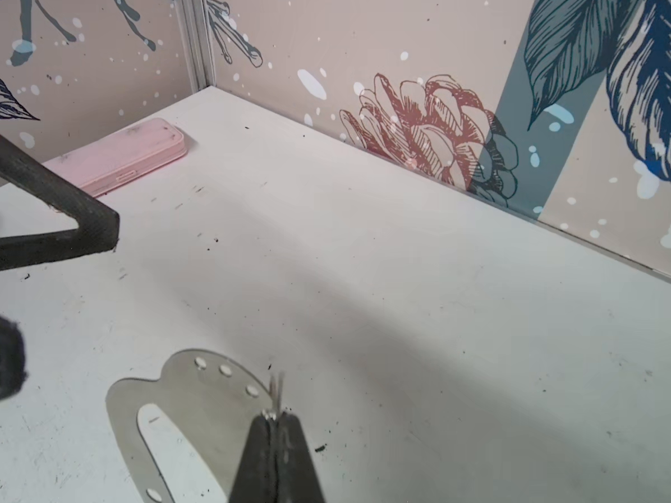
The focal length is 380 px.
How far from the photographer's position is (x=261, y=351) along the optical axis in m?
0.348

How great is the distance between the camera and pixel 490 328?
15.19 inches

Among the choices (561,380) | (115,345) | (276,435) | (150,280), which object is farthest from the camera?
(150,280)

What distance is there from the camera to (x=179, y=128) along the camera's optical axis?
591 millimetres

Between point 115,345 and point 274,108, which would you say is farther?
point 274,108

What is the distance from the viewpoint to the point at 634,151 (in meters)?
0.432

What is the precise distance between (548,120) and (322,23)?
0.322 meters

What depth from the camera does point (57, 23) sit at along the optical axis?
19.47 inches

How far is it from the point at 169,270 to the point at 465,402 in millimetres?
308

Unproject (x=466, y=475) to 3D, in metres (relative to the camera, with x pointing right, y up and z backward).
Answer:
(0.089, -0.148, -0.303)

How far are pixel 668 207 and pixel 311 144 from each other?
41.1 cm

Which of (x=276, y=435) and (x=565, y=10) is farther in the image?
(x=565, y=10)

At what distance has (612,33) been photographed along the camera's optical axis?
0.389 m

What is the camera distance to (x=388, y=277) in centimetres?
41.7

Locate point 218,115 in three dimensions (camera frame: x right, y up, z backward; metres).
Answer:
(-0.207, 0.224, -0.626)

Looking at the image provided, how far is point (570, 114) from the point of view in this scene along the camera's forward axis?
0.445m

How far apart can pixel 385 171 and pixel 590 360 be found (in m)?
0.293

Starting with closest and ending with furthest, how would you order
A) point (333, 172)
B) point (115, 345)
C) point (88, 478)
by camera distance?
1. point (88, 478)
2. point (115, 345)
3. point (333, 172)

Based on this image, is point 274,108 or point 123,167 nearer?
point 123,167

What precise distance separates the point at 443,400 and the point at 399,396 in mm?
35

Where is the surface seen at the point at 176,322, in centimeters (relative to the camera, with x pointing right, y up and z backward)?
(-15.8, -6.5, -35.9)

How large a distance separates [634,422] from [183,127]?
63.0 centimetres

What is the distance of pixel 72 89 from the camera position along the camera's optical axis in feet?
1.815
